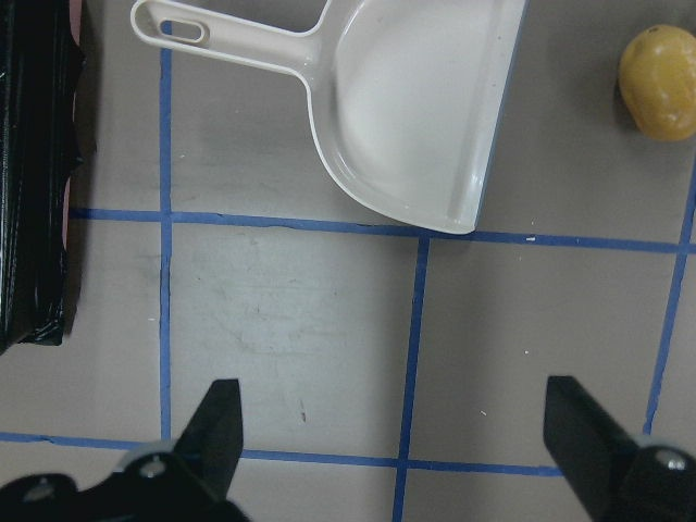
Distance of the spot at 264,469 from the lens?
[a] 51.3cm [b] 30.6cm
a
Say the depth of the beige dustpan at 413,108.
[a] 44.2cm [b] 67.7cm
a
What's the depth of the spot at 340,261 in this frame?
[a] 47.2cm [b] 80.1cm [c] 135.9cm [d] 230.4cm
a
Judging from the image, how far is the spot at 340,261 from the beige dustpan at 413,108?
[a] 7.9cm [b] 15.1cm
b
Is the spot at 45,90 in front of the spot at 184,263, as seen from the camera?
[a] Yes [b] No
a
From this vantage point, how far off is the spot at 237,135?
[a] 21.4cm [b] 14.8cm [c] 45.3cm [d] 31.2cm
c
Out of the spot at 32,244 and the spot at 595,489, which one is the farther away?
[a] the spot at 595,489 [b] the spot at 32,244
b
